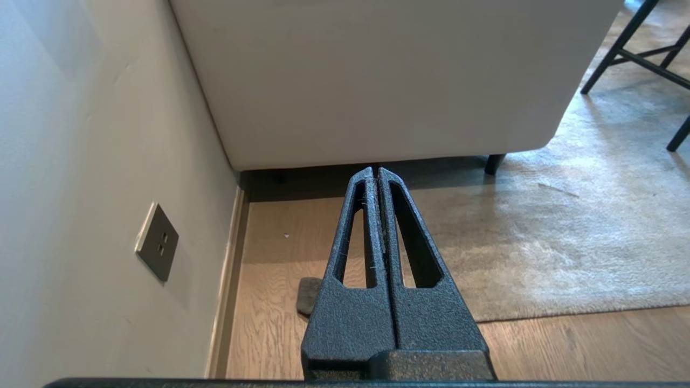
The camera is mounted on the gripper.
From the viewpoint of this photo, point (566, 126) is 1.23 m away.
Between point (322, 213) and point (430, 62), the one closer to the camera is point (430, 62).
Point (608, 205) sits 1.00 m from the camera.
